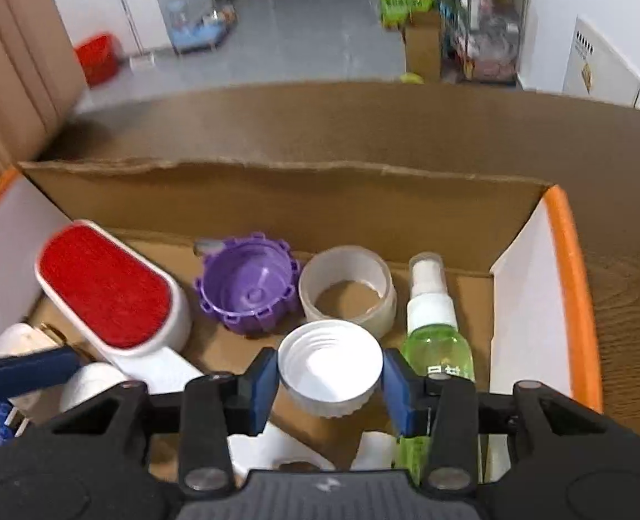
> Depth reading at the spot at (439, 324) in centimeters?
17.1 cm
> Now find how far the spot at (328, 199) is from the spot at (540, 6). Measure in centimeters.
158.3 cm
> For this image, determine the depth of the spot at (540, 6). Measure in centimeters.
118.1 cm
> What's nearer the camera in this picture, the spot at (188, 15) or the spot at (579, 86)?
The spot at (579, 86)
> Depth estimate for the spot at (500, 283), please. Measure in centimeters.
19.5 cm
